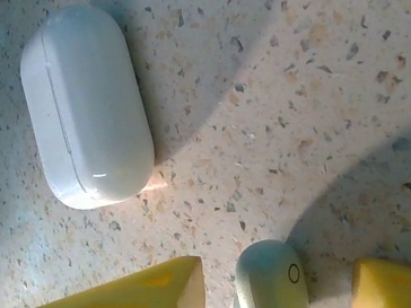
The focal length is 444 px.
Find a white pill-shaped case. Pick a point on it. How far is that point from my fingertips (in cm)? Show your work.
Where the fingertips would meet: at (278, 279), depth ≈ 9.3 cm
White pill-shaped case: at (87, 108), depth ≈ 11.9 cm
Ahead = object depth - fingertip depth = 11.9 - 9.3 = 2.6 cm
Right of the fingertips ≈ -5.1 cm
Down from the fingertips ≈ -3.6 cm
Distance = sqrt(ahead^2 + right^2 + down^2) = sqrt(2.6^2 + (-5.1)^2 + (-3.6)^2) = 6.8 cm
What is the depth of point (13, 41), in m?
0.189
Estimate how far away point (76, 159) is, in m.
0.120
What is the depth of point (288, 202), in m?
0.103
